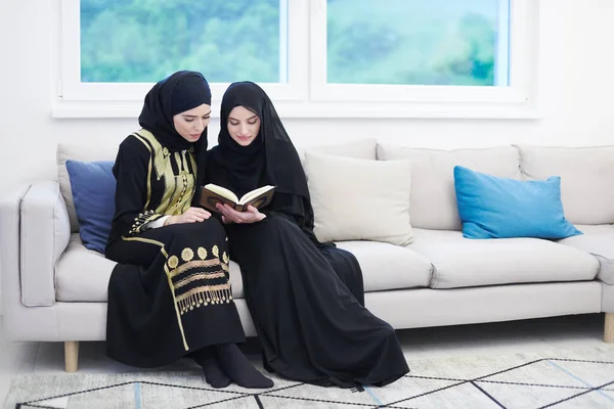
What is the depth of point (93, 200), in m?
3.10
